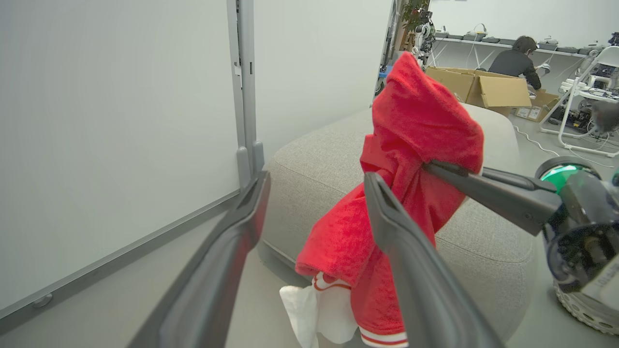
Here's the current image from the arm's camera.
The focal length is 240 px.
### Is it more than 7 inches from the camera to the point at <506, 301>?
A) Yes
B) No
A

### For the log: distance between the point at <455, 228> and the point at <443, 22>?
A) 270 inches
B) 472 inches
C) 826 inches
D) 154 inches
D

### What's the camera's distance to the point at <57, 202>?
A) 32 inches
B) 17 inches
B

### I'd like the distance from the camera to the point at <191, 181>.
A) 46 inches
B) 27 inches
B

### hey which is further back, the point at <496, 38> or the point at <99, 55>
A) the point at <496, 38>
B) the point at <99, 55>
A

### From the viewpoint of this shot, is the point at <443, 22> under 60 inches away?
A) Yes
B) No
B

